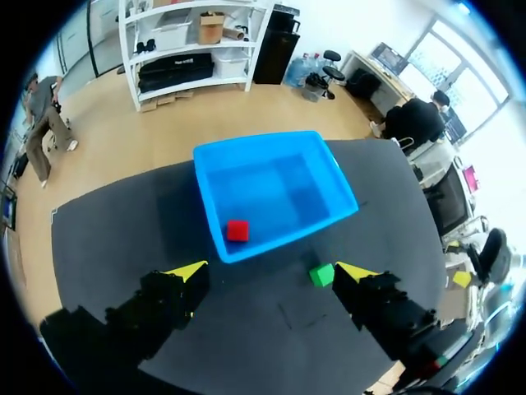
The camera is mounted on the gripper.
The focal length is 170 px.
Q: What width must the gripper clear to close on the red cube at pixel (237, 230)? (in meters) Format: JSON
A: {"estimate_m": 0.03}
Q: Estimate depth: the red cube at pixel (237, 230). (in meters) Format: JSON
A: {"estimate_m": 0.24}
